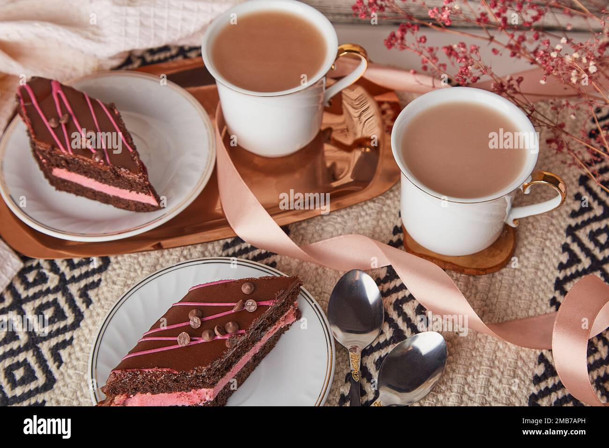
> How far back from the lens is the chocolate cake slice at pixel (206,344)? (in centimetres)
51.4 cm
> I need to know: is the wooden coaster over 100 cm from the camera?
no
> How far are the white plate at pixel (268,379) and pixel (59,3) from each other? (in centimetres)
32.2 cm
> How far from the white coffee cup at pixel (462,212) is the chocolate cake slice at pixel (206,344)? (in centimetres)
16.7 cm
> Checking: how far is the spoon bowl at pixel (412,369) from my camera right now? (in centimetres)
52.1 cm
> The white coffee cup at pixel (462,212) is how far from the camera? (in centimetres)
51.4 cm
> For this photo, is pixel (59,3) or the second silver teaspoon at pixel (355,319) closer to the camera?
the second silver teaspoon at pixel (355,319)
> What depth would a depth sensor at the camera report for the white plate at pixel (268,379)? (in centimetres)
52.9 cm
